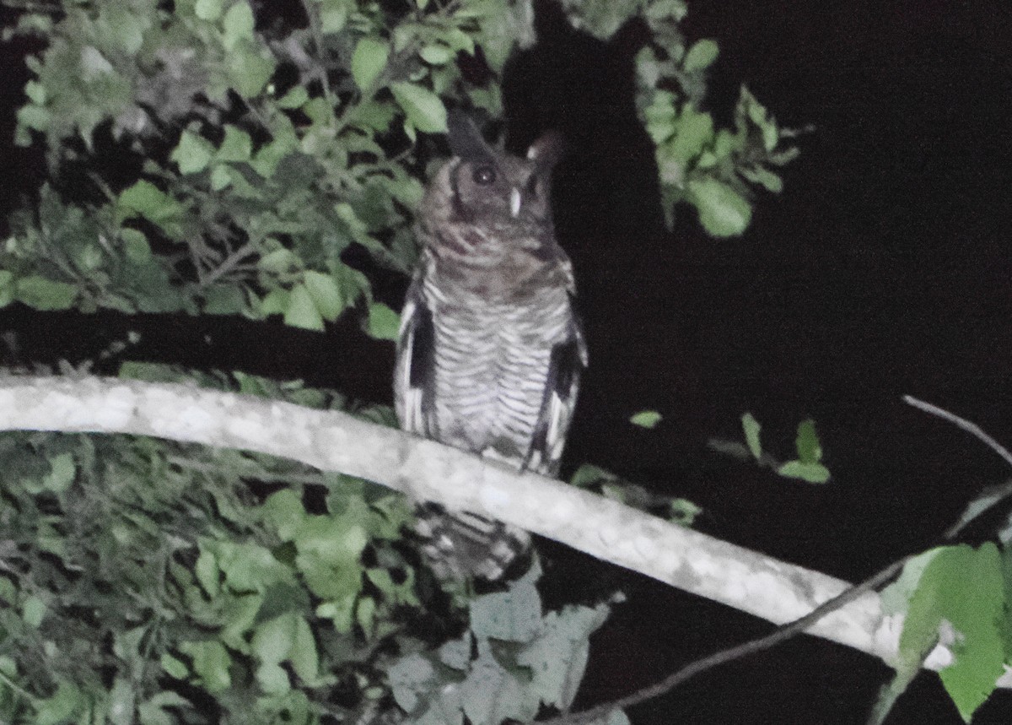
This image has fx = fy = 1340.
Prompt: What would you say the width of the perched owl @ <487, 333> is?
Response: 0.17 meters

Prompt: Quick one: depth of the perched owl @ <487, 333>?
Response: 1.25 meters

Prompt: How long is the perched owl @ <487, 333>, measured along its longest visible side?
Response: 0.42 meters

